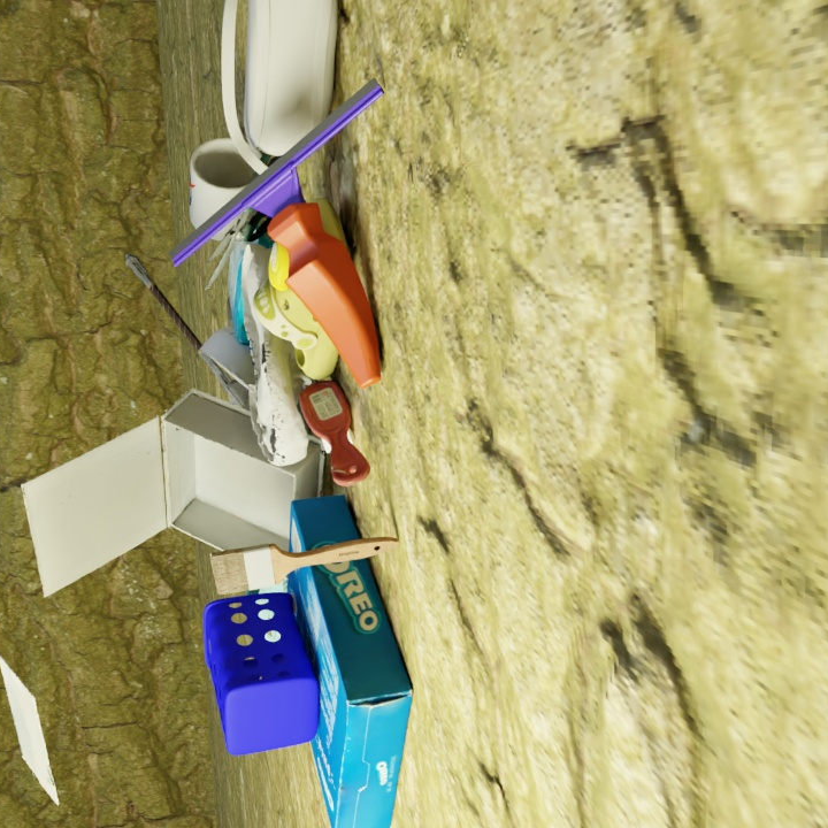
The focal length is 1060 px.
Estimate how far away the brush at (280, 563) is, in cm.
80.6
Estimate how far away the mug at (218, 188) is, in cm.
131.8
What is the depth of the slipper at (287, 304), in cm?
92.9
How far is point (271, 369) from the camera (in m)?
1.011
